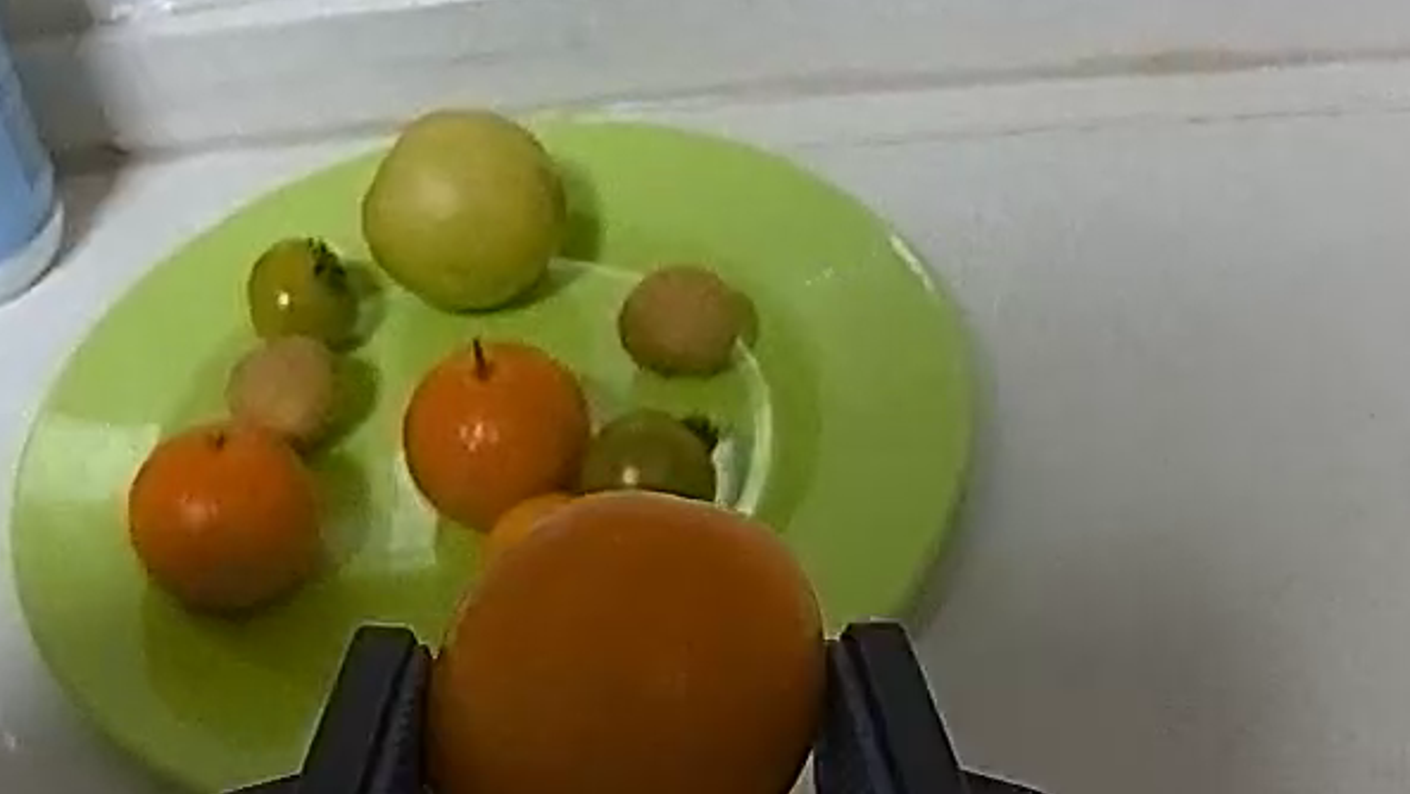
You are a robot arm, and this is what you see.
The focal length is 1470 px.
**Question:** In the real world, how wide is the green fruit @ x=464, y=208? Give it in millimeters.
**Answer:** Close to 48 millimeters.

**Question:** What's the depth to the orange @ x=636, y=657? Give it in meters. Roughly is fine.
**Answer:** 0.11 meters.

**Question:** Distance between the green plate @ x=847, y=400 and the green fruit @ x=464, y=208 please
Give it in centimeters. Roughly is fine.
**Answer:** roughly 10 centimeters

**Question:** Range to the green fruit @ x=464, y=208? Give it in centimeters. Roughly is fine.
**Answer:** That's 35 centimeters.

